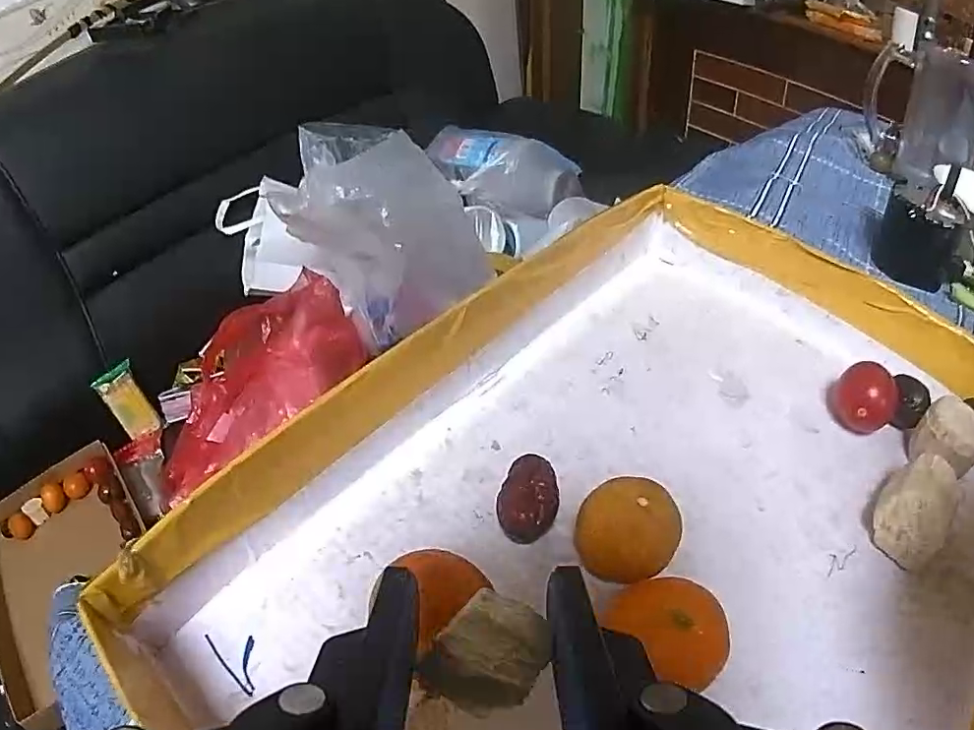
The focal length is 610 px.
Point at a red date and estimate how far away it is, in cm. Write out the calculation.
Location: (528, 497)
Opposite edges: (513, 543), (544, 457)
Size in pixels = √((544 − 513)² + (543 − 457)²) = 91 px
True size ≈ 2.9 cm
Distance = focal length × true size ÷ size in pixels = 610 × 2.9 ÷ 91 = 19.4 cm
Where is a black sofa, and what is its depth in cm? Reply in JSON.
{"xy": [95, 175], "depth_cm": 61.6}
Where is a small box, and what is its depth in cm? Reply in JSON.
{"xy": [46, 549], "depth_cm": 54.2}
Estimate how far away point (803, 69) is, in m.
0.770
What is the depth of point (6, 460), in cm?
58.5
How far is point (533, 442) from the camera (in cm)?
22.1
